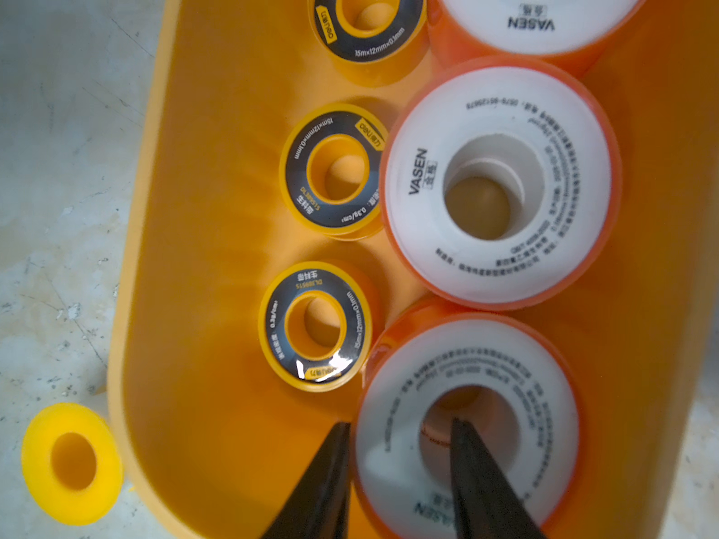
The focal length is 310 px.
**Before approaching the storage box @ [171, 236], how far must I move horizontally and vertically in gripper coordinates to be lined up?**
Left by 2.9 inches; up by 2.0 inches.

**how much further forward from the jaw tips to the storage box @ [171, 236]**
1.3 inches.

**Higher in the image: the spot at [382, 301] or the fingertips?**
The spot at [382, 301].

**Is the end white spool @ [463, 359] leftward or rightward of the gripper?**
Right.

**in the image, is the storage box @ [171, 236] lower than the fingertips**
No.

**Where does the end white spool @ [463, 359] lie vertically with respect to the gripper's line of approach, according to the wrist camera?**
Up by 1.0 inches.

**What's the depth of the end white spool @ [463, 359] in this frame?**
3.5 inches.

